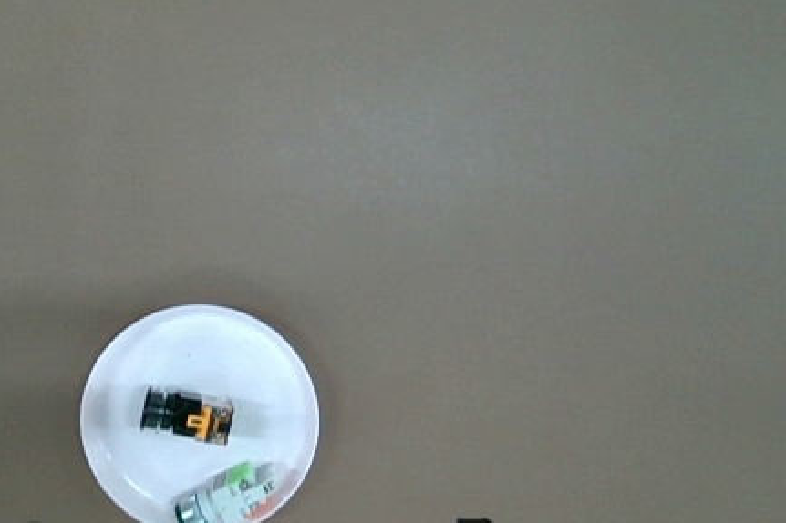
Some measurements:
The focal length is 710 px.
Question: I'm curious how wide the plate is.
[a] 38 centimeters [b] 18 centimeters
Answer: b

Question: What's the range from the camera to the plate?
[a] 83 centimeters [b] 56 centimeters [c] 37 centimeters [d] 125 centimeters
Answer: b

